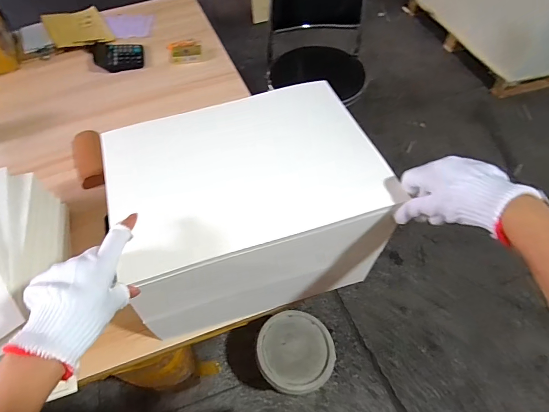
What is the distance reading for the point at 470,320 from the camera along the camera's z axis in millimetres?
1570

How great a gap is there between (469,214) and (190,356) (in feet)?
2.788

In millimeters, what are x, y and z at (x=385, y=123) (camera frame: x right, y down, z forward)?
(643, -480, 2164)

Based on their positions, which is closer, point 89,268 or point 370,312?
point 89,268

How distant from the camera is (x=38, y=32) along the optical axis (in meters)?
1.158

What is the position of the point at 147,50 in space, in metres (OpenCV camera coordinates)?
(-0.406, -0.495, 1.105)

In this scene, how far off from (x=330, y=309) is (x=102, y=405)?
3.100 feet

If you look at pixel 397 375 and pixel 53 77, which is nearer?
pixel 53 77

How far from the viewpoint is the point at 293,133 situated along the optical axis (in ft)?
1.936

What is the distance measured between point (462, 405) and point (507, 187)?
4.232ft

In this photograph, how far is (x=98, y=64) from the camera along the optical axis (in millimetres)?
1021

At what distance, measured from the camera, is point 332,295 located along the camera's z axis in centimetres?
156.2

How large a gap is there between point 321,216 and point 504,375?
56.54 inches

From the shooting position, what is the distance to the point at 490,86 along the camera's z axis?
96.37 inches

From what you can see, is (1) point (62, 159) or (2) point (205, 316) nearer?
(2) point (205, 316)

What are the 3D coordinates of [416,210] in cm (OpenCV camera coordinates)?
(17.4, 0.6, 46.3)

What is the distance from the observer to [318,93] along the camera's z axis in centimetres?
60.4

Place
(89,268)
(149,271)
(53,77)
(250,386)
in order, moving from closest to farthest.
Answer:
(89,268) → (149,271) → (53,77) → (250,386)

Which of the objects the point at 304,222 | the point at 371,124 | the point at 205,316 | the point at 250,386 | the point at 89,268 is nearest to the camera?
the point at 89,268

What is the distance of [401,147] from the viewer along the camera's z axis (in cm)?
217.9

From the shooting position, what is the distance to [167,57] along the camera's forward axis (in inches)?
42.72

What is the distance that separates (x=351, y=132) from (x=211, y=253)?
10.98 inches

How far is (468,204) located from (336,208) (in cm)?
15.4
